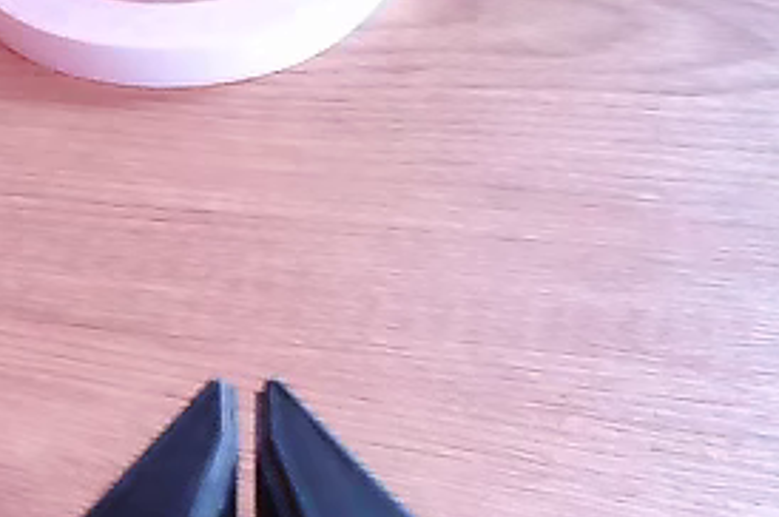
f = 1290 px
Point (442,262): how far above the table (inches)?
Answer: 0.0 inches
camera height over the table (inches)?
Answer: 7.6 inches
